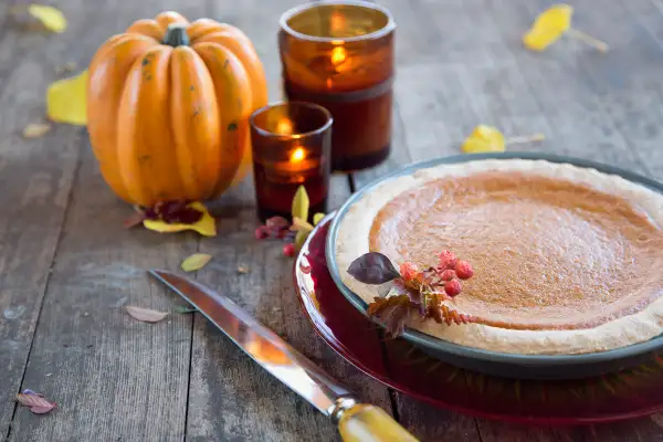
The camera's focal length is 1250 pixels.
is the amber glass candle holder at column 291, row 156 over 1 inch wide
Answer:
Yes.
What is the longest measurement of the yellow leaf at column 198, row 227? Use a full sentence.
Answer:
Along its longest axis, the yellow leaf at column 198, row 227 measures 2.3 inches.
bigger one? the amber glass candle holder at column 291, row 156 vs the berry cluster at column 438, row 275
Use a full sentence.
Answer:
Between the amber glass candle holder at column 291, row 156 and the berry cluster at column 438, row 275, the one that would be longer end to end is the amber glass candle holder.
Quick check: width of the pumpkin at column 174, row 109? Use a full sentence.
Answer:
The breadth of the pumpkin at column 174, row 109 is about 6.2 inches.
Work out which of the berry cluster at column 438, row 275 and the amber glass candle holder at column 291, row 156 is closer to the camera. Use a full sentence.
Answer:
The berry cluster at column 438, row 275 and the amber glass candle holder at column 291, row 156 differ in depth, and the closer of them is the berry cluster.
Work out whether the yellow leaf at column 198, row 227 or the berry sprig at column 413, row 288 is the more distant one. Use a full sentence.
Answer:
As for the yellow leaf at column 198, row 227 and the berry sprig at column 413, row 288, the farther away is the yellow leaf.
